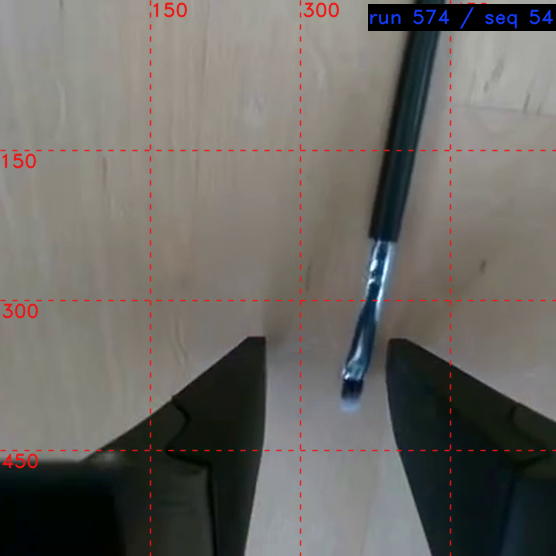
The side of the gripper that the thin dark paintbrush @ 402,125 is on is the right.
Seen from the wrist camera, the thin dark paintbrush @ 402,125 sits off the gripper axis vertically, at 5 centimetres up.
